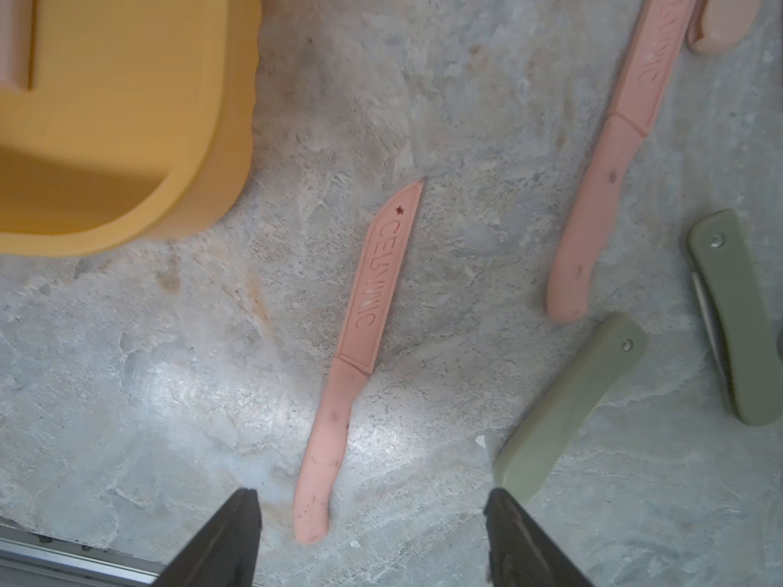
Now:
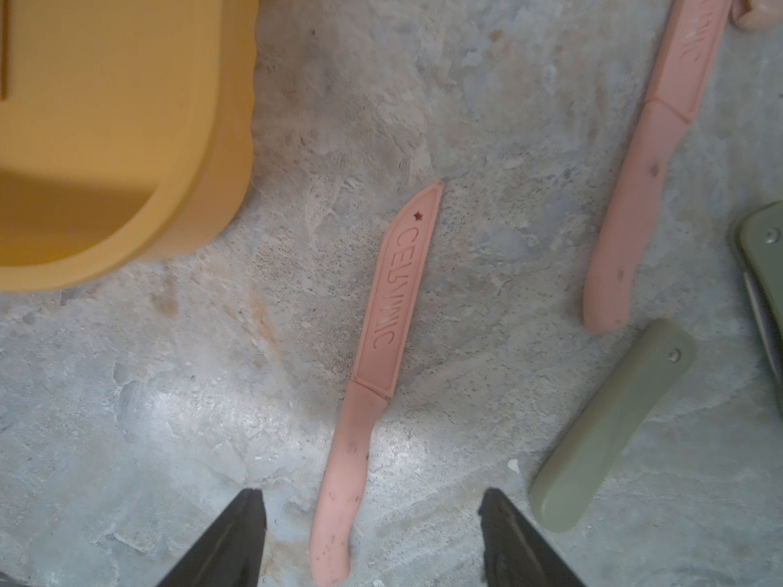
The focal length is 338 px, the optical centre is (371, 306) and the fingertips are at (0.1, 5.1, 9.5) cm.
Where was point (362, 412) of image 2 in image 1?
[344, 386]
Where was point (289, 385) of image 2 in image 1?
[279, 359]
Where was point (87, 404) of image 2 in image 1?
[95, 369]
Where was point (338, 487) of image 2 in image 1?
[319, 452]
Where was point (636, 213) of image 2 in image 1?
[595, 216]
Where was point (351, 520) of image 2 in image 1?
[331, 483]
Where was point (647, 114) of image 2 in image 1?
[608, 126]
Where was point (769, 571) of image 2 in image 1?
[711, 547]
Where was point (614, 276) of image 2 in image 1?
[574, 272]
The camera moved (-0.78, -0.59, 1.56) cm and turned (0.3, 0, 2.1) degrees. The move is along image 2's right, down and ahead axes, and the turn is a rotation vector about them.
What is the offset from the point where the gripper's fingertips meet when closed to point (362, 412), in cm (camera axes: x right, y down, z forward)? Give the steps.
In image 1: (344, 386)
Lens distortion: small
Without the rotation = (344, 386) rotated by (-0.3, 0, -2.1) degrees = (347, 389)
Shift in y = 389 - 412 = -23 px
Pixels from centre = 389 - 306 = 83 px
Depth = (focal length * move down - pixels from centre * move ahead) / shift = (338 * (-0.59) - 83 * 1.56) / (-23) = (-199.42 - 129.48) / (-23) = -328.9 / (-23) = 14.3 cm
Right of the camera ≈ -0.4 cm
Down from the camera ≈ 4.2 cm
From the fingertips = (right, down, depth) - fingertips = (-0.4, 4.2, 14.3) - (0.1, 5.1, 9.5) = (-0.5, -0.9, 4.8) cm
Would closing now pinch that exact spot? no
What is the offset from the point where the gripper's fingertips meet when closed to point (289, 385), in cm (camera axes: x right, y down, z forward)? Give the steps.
In image 1: (279, 359)
Lens distortion: small, but non-square pixels can throw off triangulation
Depth ≈ 15.4 cm
Right of the camera ≈ -3.7 cm
Down from the camera ≈ 3.3 cm
From the fingertips = (right, down, depth) - fingertips = (-3.7, 3.3, 15.4) - (0.1, 5.1, 9.5) = (-3.8, -1.8, 5.9) cm
Would closing now pinch that exact spot? no
